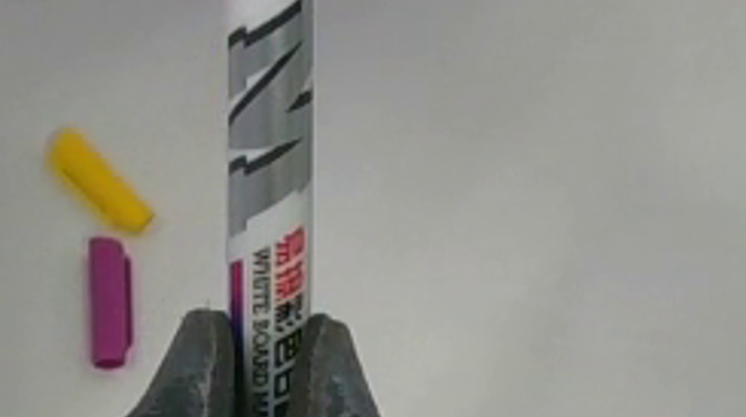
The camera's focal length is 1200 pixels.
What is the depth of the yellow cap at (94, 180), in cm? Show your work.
Physical span ≈ 4.4 cm
Edge pixels: (53, 138), (145, 231)
Span in pixels = √((145 − 53)² + (231 − 138)²) = 131 px
Depth = focal length × physical span ÷ span in pixels = 1200 × 4.4 ÷ 131 = 40.3 cm
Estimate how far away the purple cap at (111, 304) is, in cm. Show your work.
Physical span ≈ 4.2 cm
Edge pixels: (111, 238), (111, 366)
Span in pixels = 366 − 238 = 128 px
Depth = focal length × physical span ÷ span in pixels = 1200 × 4.2 ÷ 128 = 39.4 cm
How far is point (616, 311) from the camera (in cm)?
45.9
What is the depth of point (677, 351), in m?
0.46
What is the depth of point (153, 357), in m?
0.38
